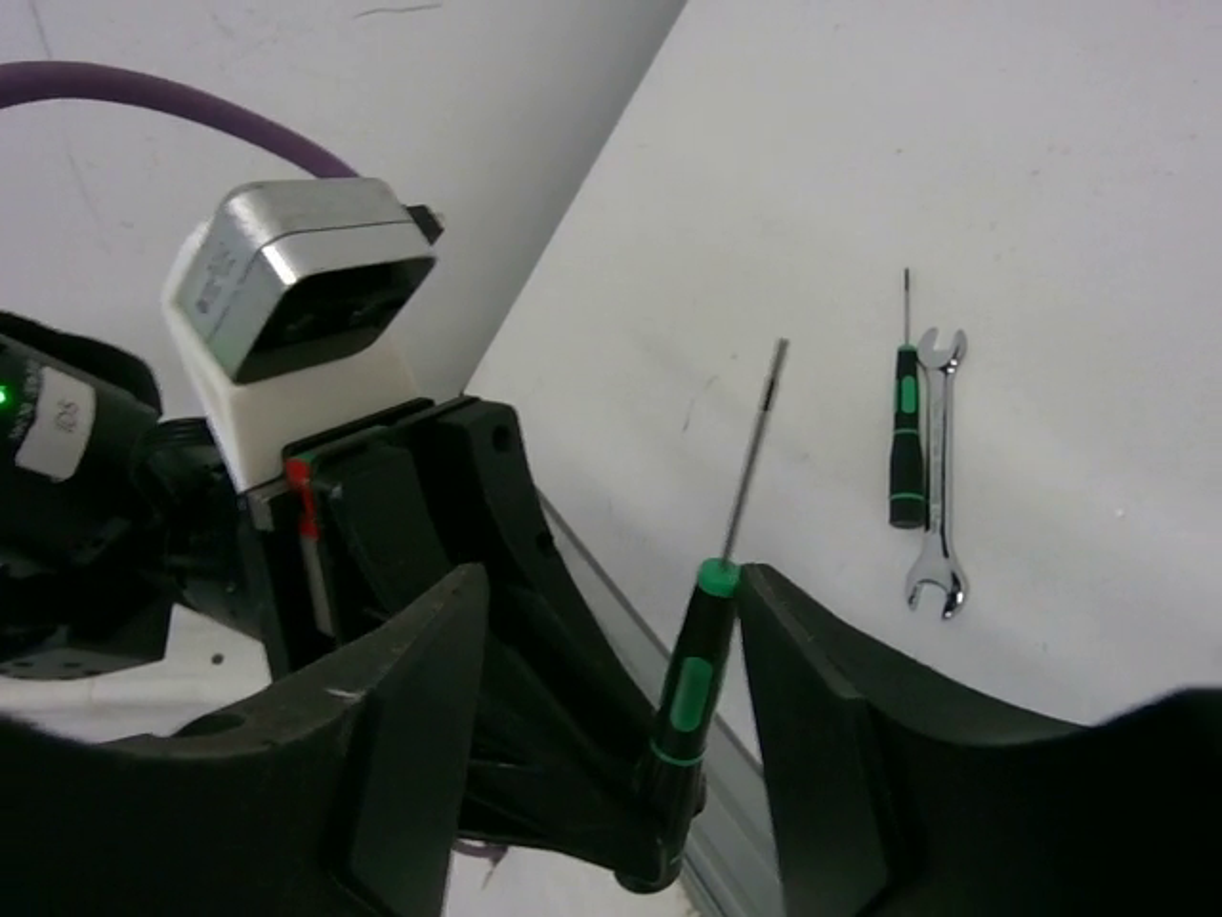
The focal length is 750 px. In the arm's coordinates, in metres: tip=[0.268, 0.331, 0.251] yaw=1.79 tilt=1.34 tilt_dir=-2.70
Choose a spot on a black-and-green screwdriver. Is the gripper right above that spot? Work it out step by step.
Black-and-green screwdriver: at (909, 511)
Going straight down, the gripper lands at: (683, 599)
Offset right in the image ≈ -0.035 m (measured in the arm's xy plane; from this camera angle, the point appears right of the landing spot)
Offset up in the image ≈ 0.086 m
Image right, in the arm's axes = (cos(yaw), sin(yaw)) = (cos(1.79), sin(1.79)) = (-0.217, 0.976)
Image up, in the arm's axes = (-sin(yaw), cos(yaw)) = (-0.976, -0.217)
Move = offset right × image right + offset up × image up = -0.035 × (-0.217, 0.976) + 0.086 × (-0.976, -0.217) = (-0.076, -0.053) m
New position = tip + move = (0.268, 0.331) + (-0.076, -0.053) = (0.192, 0.278) m
Distance to move = √((-0.076)² + (-0.053)²) = 0.093 m
Lined up (within 0.02 m)? 0.093 ≥ 0.02, so no
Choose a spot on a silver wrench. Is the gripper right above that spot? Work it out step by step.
Silver wrench: at (936, 568)
Going straight down, the gripper lands at: (683, 599)
Offset right in the image ≈ -0.031 m (measured in the arm's xy plane; from this camera angle, the point appears right of the landing spot)
Offset up in the image ≈ 0.058 m
Image right, in the arm's axes = (cos(yaw), sin(yaw)) = (cos(1.79), sin(1.79)) = (-0.217, 0.976)
Image up, in the arm's axes = (-sin(yaw), cos(yaw)) = (-0.976, -0.217)
Move = offset right × image right + offset up × image up = -0.031 × (-0.217, 0.976) + 0.058 × (-0.976, -0.217) = (-0.050, -0.043) m
New position = tip + move = (0.268, 0.331) + (-0.050, -0.043) = (0.218, 0.288) m
Distance to move = √((-0.050)² + (-0.043)²) = 0.066 m
Lined up (within 0.02 m)? 0.066 ≥ 0.02, so no
